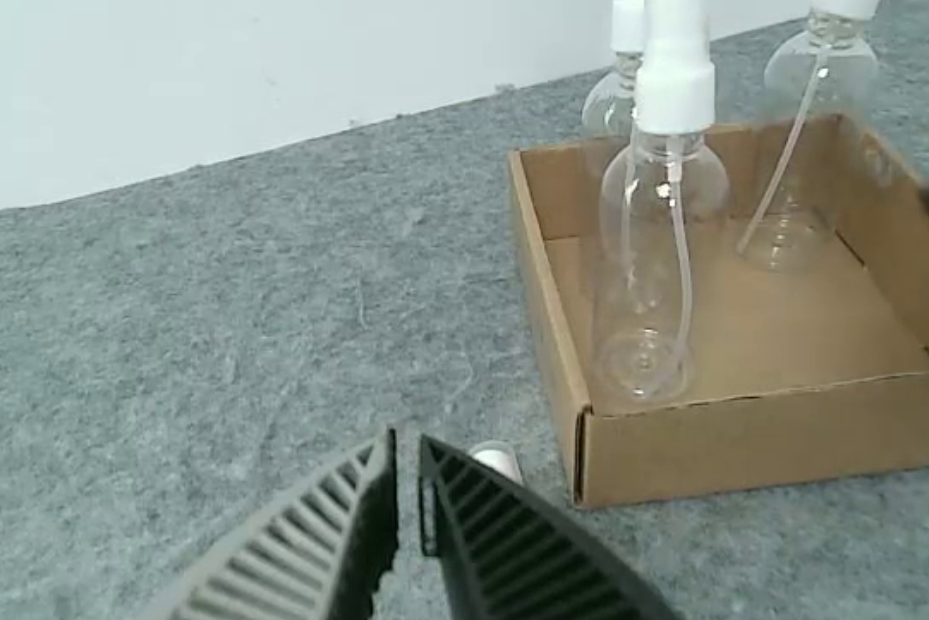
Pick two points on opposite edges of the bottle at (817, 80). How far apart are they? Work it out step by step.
Physical size ≈ 3.8 cm
Endpoints: (767, 67), (870, 95)
Size in pixels = √((870 - 767)² + (95 - 67)²) = 107 px
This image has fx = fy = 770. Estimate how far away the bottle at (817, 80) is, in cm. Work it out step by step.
Depth = focal length · physical size / size in pixels = 770 · 3.8 / 107 = 27.3 cm
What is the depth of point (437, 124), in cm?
41.6
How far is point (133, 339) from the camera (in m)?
0.32
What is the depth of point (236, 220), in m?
0.37
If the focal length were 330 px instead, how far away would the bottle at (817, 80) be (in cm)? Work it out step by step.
Depth = focal length · physical size / size in pixels = 330 · 3.8 / 107 = 11.7 cm
